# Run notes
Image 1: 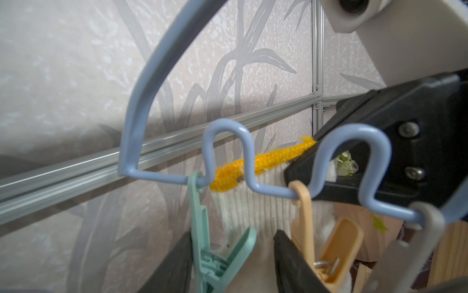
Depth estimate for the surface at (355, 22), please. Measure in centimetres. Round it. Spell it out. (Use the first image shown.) Ten centimetres.
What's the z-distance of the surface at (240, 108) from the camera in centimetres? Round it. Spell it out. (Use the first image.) Thirty-eight centimetres.
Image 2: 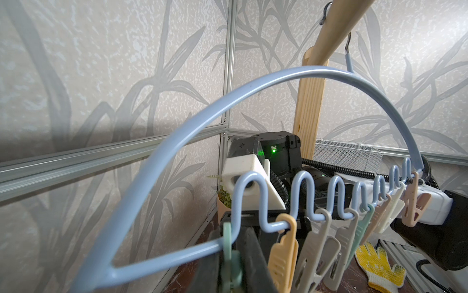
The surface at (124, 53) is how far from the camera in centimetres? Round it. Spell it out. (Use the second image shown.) Thirty centimetres.
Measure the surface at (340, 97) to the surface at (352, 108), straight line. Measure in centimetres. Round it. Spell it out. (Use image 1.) Sixty-two centimetres.
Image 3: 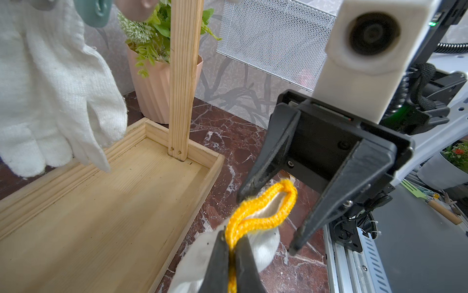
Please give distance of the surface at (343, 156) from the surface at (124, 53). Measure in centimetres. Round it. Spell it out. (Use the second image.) Seventy-eight centimetres.
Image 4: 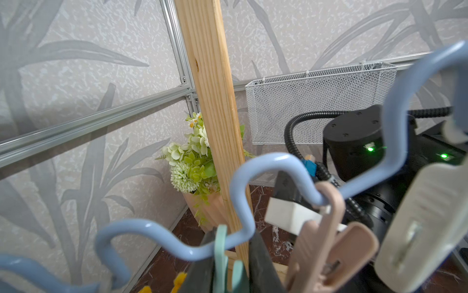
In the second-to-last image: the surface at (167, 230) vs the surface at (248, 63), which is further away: The surface at (248, 63).
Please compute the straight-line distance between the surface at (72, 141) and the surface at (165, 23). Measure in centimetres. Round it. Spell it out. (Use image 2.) Thirty-one centimetres.
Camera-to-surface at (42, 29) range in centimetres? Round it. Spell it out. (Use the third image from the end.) Twenty centimetres.
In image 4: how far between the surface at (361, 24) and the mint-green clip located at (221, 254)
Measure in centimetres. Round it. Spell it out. Fifty-nine centimetres.
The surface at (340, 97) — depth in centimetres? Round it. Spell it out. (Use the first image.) Sixty-one centimetres.
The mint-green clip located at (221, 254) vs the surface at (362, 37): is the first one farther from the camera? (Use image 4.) No.
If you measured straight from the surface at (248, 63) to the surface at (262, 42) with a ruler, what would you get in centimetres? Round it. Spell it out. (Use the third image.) Eight centimetres.
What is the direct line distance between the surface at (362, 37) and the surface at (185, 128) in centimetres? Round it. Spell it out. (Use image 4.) Sixty-two centimetres.
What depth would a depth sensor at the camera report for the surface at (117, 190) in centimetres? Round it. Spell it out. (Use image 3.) Thirty-two centimetres.
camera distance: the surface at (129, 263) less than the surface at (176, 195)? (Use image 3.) Yes.
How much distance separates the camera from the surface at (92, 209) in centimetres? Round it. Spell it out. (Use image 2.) Twenty-nine centimetres.
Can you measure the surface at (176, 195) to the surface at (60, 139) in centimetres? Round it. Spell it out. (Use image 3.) Twenty-one centimetres.
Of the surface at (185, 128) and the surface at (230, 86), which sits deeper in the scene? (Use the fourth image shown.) The surface at (185, 128).
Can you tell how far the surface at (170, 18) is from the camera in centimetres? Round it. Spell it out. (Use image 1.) Twenty-five centimetres.
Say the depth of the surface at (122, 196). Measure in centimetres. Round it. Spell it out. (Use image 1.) Twenty-two centimetres.
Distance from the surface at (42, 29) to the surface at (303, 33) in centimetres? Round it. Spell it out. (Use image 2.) Seventy-five centimetres.
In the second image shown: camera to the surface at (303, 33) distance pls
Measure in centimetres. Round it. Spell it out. Sixty-six centimetres.
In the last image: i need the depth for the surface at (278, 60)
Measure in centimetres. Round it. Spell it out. Fifty-two centimetres.
